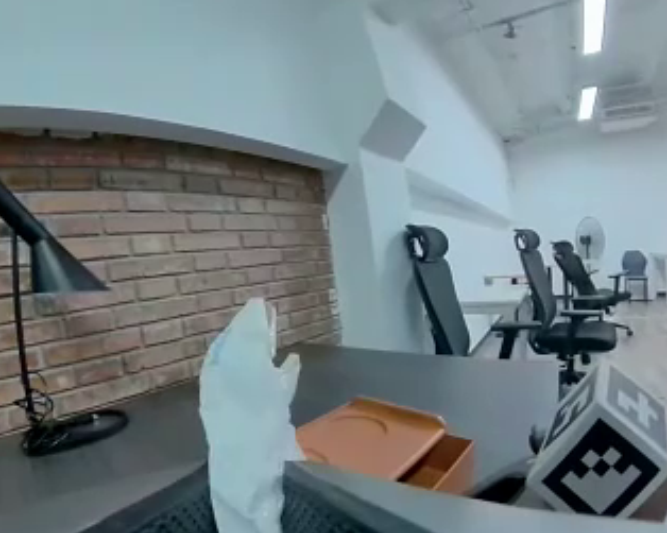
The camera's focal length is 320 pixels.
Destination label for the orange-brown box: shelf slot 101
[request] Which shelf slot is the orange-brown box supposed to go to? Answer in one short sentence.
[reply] It should go to shelf slot 101.
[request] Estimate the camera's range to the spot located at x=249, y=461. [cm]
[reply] 8.4
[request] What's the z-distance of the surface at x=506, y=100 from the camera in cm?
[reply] 443.0
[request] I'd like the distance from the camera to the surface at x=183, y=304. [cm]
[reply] 81.6
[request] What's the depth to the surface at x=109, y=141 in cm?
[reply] 68.3
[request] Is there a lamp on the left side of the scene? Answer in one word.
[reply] Yes
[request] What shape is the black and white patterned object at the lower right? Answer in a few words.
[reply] A cube
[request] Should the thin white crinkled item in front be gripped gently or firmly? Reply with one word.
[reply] Gently
